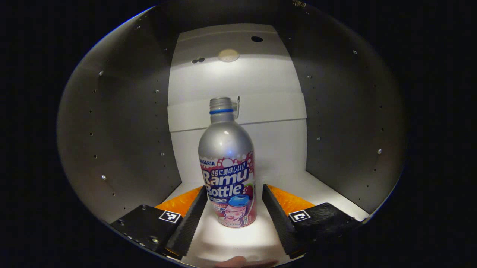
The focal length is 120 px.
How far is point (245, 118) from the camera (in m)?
0.259
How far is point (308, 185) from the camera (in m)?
0.200
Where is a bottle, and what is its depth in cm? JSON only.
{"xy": [228, 167], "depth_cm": 11.0}
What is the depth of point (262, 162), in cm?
26.7
